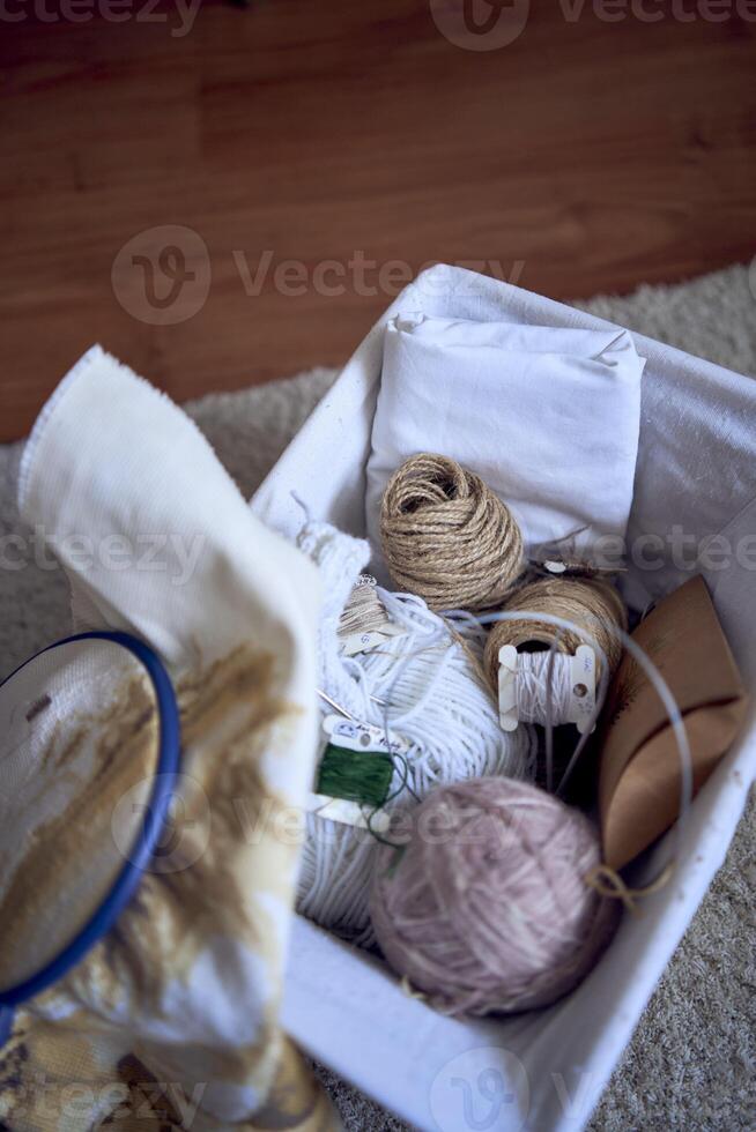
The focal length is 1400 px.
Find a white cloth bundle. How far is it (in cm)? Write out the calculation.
Pixel: (514, 418)
Opposite edges: (383, 372), (635, 460)
Apparent size = sqrt((635 - 383)**2 + (460 - 372)**2) = 267 px
True size ~ 10.2 cm
Depth = focal length * true size / apparent size = 1400 * 10.2 / 267 = 53.5 cm
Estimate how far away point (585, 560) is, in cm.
56.5
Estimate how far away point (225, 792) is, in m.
0.426
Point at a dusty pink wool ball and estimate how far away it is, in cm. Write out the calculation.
Pixel: (491, 898)
Opposite edges: (434, 1004), (551, 796)
Apparent size = sqrt((551 - 434)**2 + (1004 - 796)**2) = 239 px
True size ~ 7.6 cm
Depth = focal length * true size / apparent size = 1400 * 7.6 / 239 = 44.5 cm
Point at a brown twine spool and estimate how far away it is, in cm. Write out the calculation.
Pixel: (449, 535)
Opposite edges: (400, 468), (497, 603)
Apparent size = sqrt((497 - 400)**2 + (603 - 468)**2) = 166 px
True size ~ 6.2 cm
Depth = focal length * true size / apparent size = 1400 * 6.2 / 166 = 52.3 cm
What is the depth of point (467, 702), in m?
0.505
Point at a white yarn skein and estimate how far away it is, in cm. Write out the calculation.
Pixel: (408, 710)
Opposite edges: (370, 943), (412, 596)
Apparent size = sqrt((412 - 370)**2 + (943 - 596)**2) = 350 px
True size ~ 12.4 cm
Depth = focal length * true size / apparent size = 1400 * 12.4 / 350 = 49.6 cm
